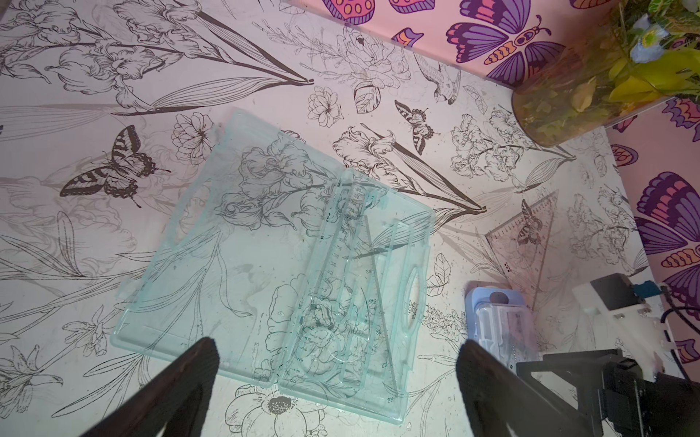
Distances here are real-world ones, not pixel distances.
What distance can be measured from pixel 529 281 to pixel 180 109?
56.5cm

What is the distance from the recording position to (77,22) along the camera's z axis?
0.935 feet

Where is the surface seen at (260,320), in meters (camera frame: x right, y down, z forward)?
(-0.084, 0.107, 0.264)

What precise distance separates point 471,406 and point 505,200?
44.4 centimetres

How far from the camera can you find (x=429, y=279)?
0.345 meters

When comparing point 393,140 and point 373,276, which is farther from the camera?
point 393,140

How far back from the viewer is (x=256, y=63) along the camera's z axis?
1.141ft

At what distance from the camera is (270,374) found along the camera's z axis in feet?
0.831

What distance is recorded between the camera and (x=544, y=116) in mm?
477

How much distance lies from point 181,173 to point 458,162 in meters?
0.417

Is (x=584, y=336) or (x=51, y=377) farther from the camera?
(x=584, y=336)

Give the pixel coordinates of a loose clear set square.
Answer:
(527, 242)

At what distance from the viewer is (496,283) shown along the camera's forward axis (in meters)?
0.381

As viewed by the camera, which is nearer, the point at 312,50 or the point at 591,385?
the point at 591,385

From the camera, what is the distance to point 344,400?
10.59 inches

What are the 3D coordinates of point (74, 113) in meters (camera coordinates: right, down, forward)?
(-0.280, -0.100, 0.259)

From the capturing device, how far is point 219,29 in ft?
1.127

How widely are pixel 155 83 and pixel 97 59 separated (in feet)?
0.199
